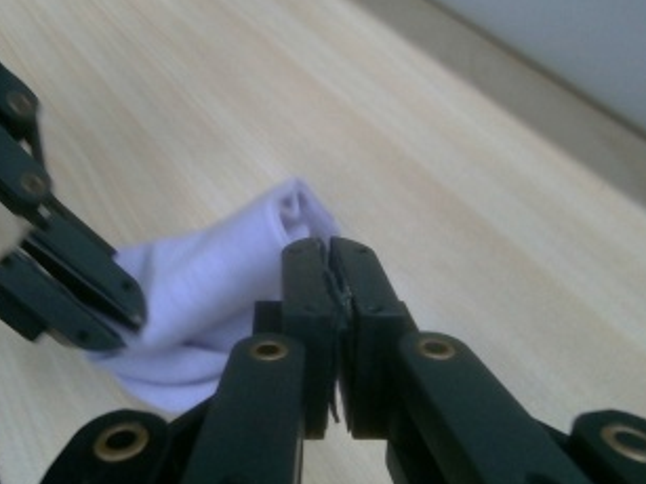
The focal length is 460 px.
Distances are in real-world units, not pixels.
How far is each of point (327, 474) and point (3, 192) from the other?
4.87 inches

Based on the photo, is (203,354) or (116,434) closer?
(116,434)

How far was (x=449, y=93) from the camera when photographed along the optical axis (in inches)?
8.54

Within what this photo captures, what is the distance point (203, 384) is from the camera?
0.13 metres

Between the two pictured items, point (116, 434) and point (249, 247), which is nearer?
point (116, 434)

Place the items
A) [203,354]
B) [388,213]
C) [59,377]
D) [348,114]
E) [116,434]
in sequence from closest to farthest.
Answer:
[116,434] → [203,354] → [59,377] → [388,213] → [348,114]

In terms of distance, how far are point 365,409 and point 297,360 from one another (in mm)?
18

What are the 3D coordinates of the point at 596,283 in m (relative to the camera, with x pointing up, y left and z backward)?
(-0.015, -0.097, -0.171)

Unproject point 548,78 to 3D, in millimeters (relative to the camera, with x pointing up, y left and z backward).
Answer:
(75, -103, -220)

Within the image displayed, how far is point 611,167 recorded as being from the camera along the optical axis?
7.71 inches

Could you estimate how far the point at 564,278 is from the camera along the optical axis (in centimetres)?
17.2

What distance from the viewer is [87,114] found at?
8.40 inches

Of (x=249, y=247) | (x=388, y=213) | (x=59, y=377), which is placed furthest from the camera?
(x=388, y=213)

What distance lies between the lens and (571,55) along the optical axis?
0.662ft

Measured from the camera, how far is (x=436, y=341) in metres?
0.07

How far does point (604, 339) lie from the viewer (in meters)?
0.16

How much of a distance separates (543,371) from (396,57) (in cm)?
15.6

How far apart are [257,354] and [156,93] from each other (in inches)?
7.65

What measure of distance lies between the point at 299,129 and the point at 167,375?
0.12 m

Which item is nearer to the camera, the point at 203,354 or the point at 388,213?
the point at 203,354

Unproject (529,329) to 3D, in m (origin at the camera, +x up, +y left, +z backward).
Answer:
(-0.030, -0.070, -0.163)

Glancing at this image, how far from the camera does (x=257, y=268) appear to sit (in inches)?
3.86

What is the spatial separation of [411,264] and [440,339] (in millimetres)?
107
